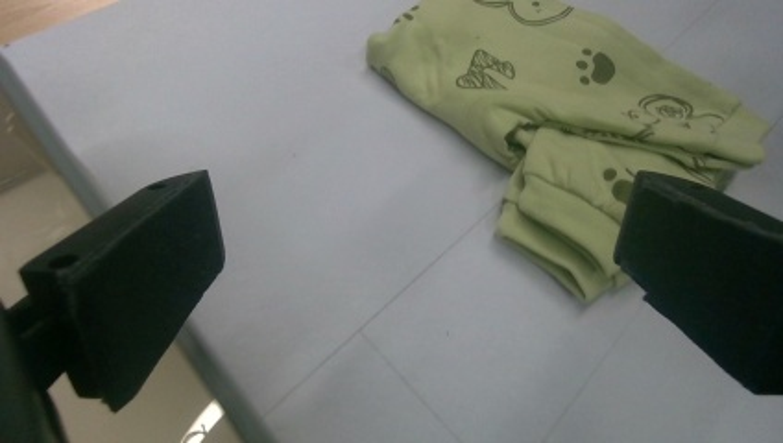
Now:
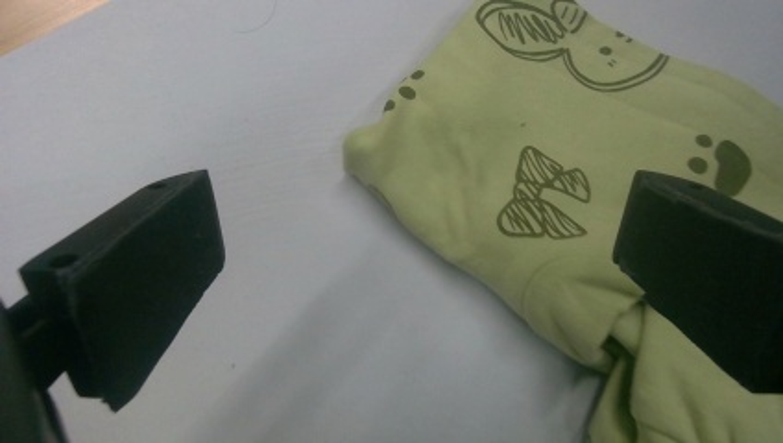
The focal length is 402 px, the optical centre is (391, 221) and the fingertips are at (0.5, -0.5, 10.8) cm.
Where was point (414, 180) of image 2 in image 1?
[409, 63]
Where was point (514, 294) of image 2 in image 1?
[463, 122]
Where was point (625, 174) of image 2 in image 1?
[536, 66]
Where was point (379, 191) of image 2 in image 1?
[387, 69]
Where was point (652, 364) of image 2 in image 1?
[535, 147]
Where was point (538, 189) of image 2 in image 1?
[482, 68]
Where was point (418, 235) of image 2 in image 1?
[408, 95]
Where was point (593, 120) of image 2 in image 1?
[522, 39]
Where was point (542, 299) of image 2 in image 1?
[477, 119]
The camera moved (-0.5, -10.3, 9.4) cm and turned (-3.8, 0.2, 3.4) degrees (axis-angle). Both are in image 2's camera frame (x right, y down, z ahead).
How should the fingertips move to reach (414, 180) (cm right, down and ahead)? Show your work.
Match in image 1: (409, 63)
Lens distortion: small
Corrected for the turn = (409, 63) rotated by (3.8, -0.2, -3.4) degrees = (398, 31)
Disparity in y = 31 - 180 = -149 px
Pixels from centre = 31 - 221 = -190 px
Depth = (focal length * move down - pixels from centre * move ahead) / disparity = (402 * (-10.3) - (-190) * 9.4) / (-149) = (-4140.6 - (-1786)) / (-149) = -2354.6 / (-149) = 15.8 cm
Right of the camera = (x - centre x) * depth / focal length = (414 - 391) * 15.8 / 402 = 0.9 cm
Down from the camera = (y - centre y) * depth / focal length = (180 - 221) * 15.8 / 402 = -1.6 cm
From the fingertips = (right, down, depth) - fingertips = (0.9, -1.6, 15.8) - (0.5, -0.5, 10.8) = (0.4, -1.1, 5.0) cm
Between the fingers? no
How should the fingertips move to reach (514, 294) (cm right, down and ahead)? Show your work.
Match in image 1: (463, 122)
Lens distortion: small
Corrected for the turn = (463, 122) rotated by (3.8, -0.2, -3.4) degrees = (456, 89)
Disparity in y = 89 - 294 = -205 px
Pixels from centre = 89 - 221 = -132 px
Depth = (focal length * move down - pixels from centre * move ahead) / disparity = (402 * (-10.3) - (-132) * 9.4) / (-205) = (-4140.6 - (-1240.8)) / (-205) = -2899.8 / (-205) = 14.1 cm
Right of the camera = (x - centre x) * depth / focal length = (514 - 391) * 14.1 / 402 = 4.3 cm
Down from the camera = (y - centre y) * depth / focal length = (294 - 221) * 14.1 / 402 = 2.6 cm
From the fingertips = (right, down, depth) - fingertips = (4.3, 2.6, 14.1) - (0.5, -0.5, 10.8) = (3.8, 3.1, 3.3) cm
Between the fingers? no
